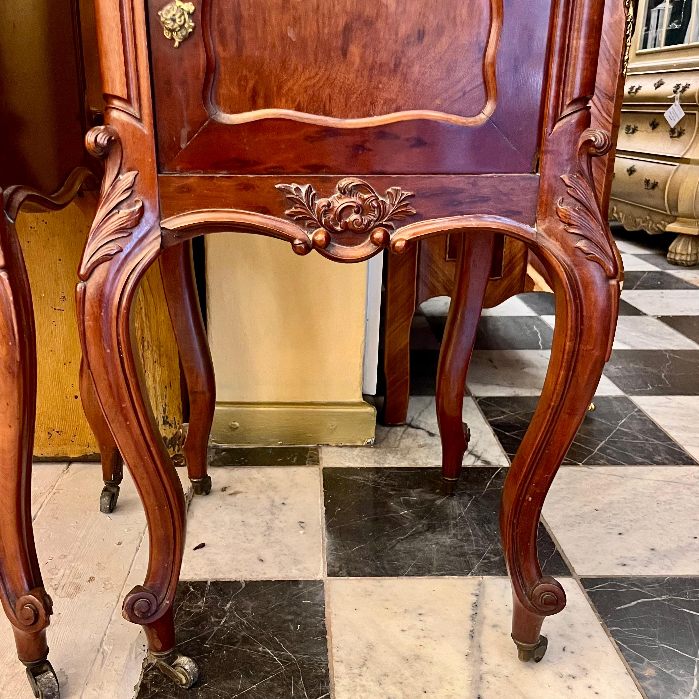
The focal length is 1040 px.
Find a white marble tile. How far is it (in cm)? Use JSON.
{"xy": [419, 442], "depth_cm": 125.4}
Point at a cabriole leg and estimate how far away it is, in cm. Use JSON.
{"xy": [126, 377], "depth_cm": 75.1}
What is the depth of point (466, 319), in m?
1.039
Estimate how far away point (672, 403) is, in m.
1.411
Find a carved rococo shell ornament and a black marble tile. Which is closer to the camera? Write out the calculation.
Carved rococo shell ornament: pixel (347, 216), depth ≈ 73.6 cm
Black marble tile: pixel (419, 523), depth ≈ 105.5 cm
Compare the depths: 73.6 < 105.5
Answer: carved rococo shell ornament
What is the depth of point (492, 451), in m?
1.234
